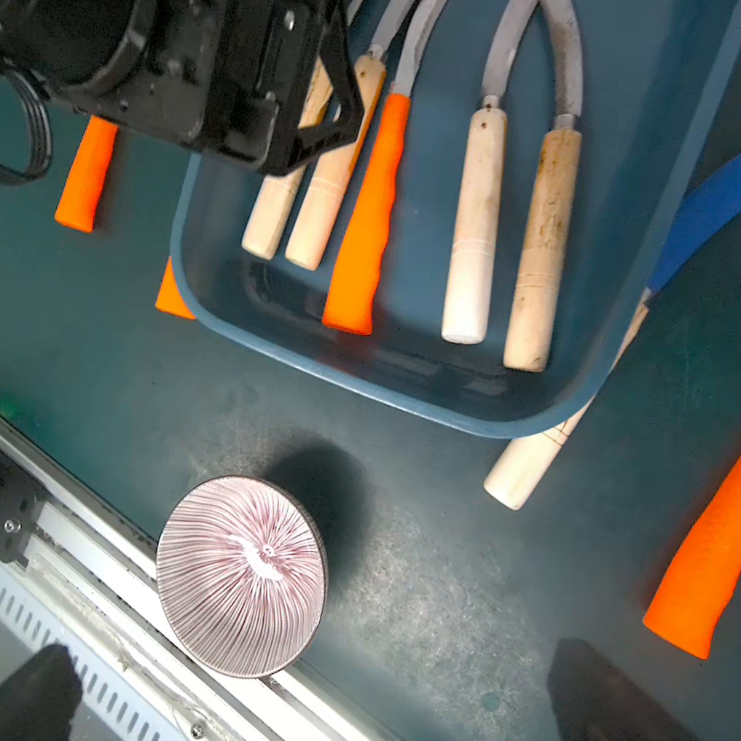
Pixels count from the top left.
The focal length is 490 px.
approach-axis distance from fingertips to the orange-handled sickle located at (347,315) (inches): 9.5
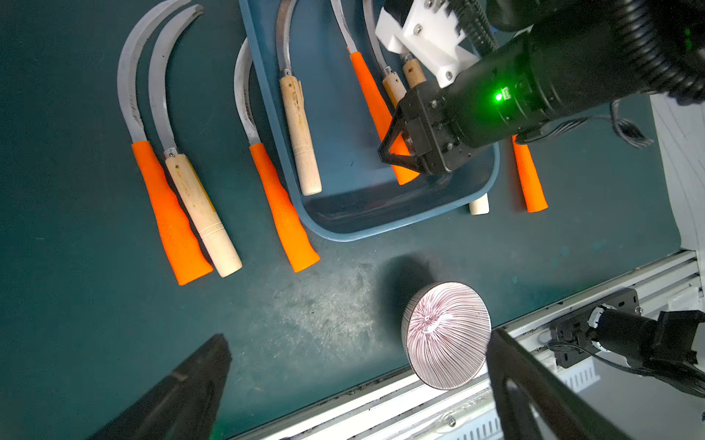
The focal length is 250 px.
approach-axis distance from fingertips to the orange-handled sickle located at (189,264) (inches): 5.5
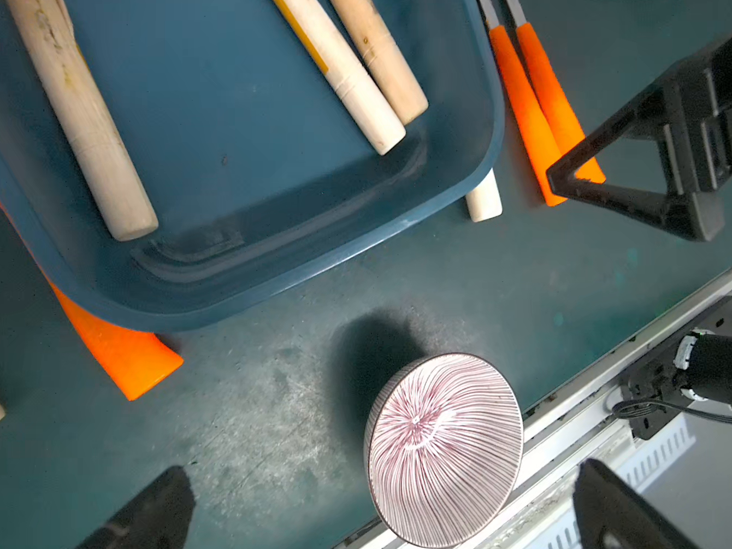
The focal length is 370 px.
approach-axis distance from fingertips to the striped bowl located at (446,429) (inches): 5.5
